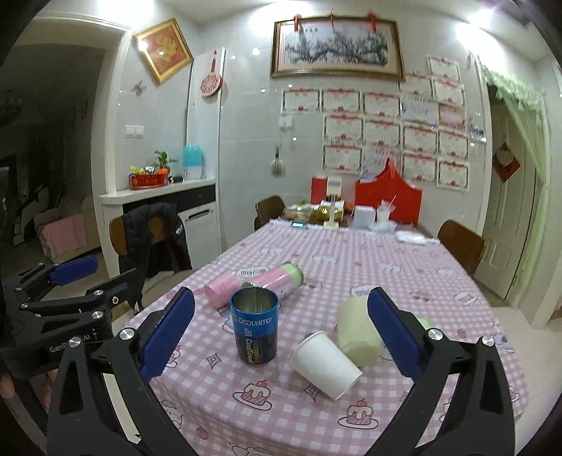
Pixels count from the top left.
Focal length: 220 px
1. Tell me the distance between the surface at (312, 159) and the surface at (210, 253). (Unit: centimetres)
They're about 109.0 centimetres apart.
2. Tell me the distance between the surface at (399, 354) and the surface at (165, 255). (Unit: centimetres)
They're about 129.1 centimetres apart.
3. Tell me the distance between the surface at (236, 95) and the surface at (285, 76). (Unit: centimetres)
They're about 41.5 centimetres apart.
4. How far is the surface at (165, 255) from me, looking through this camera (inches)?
About 44.8 inches from the camera.
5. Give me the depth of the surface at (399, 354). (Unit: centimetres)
7.4 centimetres from the camera.
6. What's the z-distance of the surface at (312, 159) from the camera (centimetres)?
Around 142.7 centimetres.
